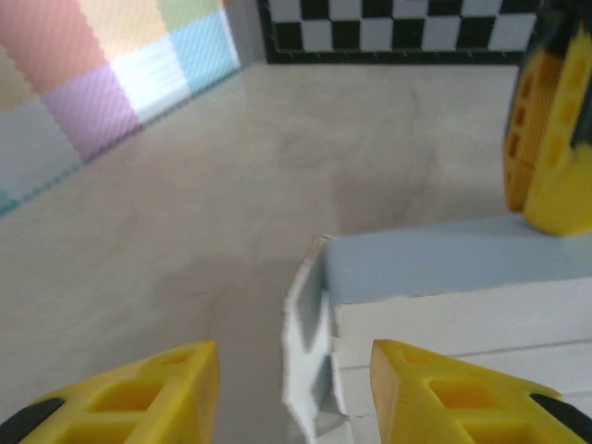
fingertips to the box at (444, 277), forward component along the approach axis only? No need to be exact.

4 cm.

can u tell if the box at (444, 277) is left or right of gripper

Right.

